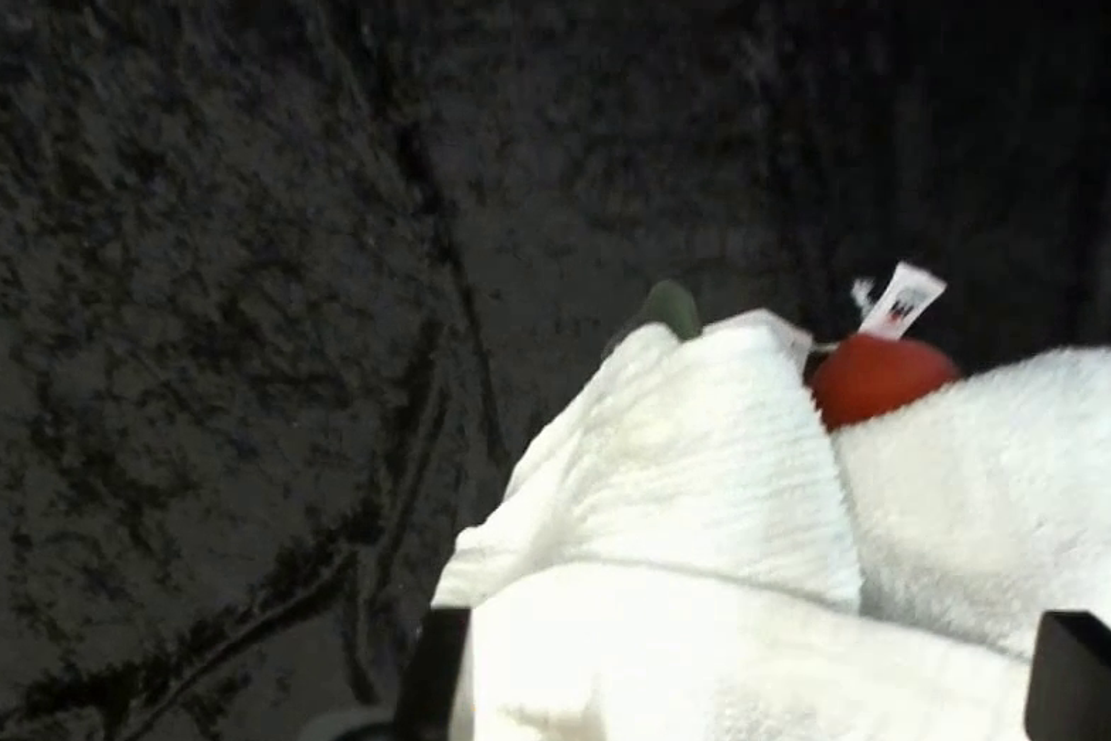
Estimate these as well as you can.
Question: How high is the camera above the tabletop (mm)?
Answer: It's 410 millimeters up.

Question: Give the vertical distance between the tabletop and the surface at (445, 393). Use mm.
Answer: Its height is 0 millimeters.

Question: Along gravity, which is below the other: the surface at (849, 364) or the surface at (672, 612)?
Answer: The surface at (849, 364) is lower.

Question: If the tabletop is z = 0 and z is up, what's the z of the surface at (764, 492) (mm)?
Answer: It's 108 millimeters up.

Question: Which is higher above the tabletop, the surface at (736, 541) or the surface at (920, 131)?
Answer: It's the surface at (736, 541).

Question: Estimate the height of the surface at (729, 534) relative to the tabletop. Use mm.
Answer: Its height is 114 millimeters.

